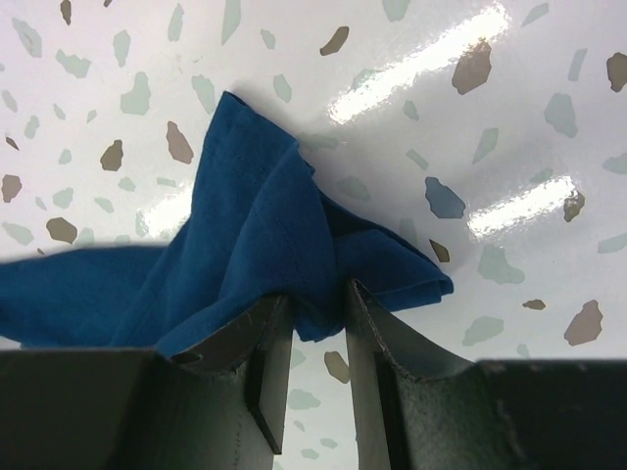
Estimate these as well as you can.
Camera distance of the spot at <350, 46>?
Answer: 15.2 centimeters, roughly.
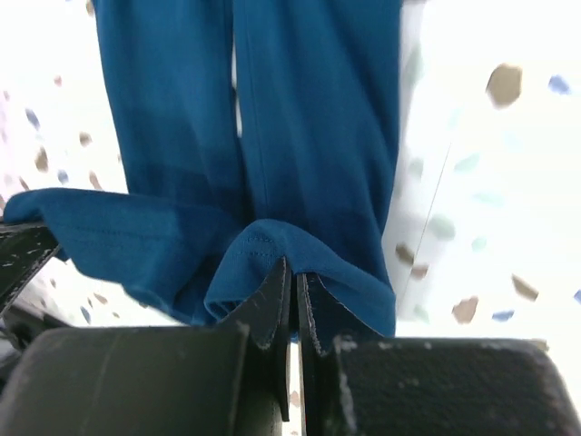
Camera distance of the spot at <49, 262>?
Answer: 36.8 centimeters, roughly.
